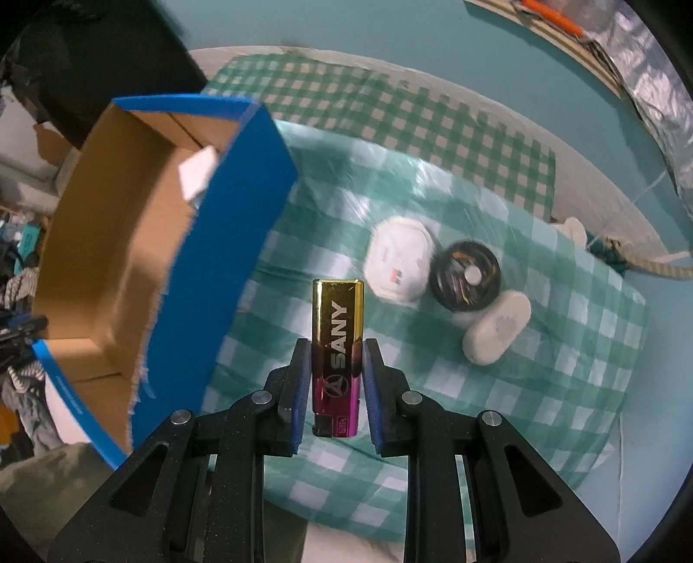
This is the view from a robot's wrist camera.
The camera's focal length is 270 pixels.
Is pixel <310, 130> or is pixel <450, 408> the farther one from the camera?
Pixel <310, 130>
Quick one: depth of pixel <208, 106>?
15.0 centimeters
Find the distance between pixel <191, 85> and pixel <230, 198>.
119.7 centimeters
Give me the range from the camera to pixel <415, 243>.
20.5 centimeters
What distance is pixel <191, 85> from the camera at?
82.2 centimeters
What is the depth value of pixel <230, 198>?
15.5 centimeters
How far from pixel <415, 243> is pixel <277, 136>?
13.4 centimeters
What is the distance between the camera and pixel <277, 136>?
17.1 centimeters
